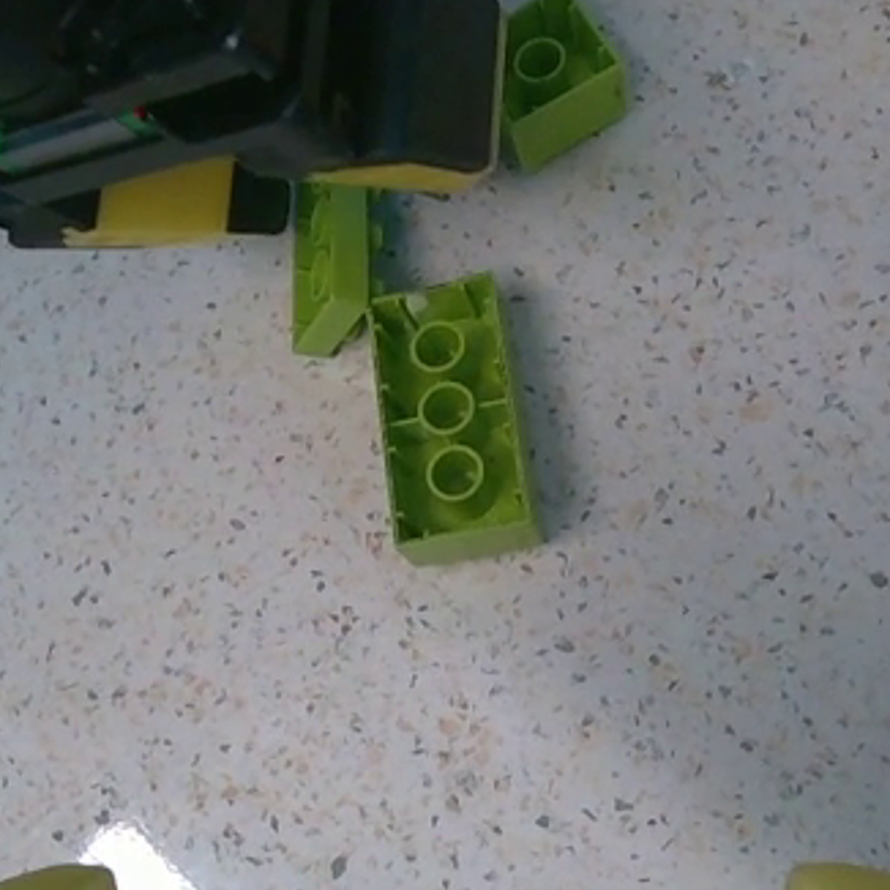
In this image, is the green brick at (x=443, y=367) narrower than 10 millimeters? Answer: no
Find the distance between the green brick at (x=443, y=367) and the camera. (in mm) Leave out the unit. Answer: 250
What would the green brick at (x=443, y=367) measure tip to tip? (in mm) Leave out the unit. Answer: 67
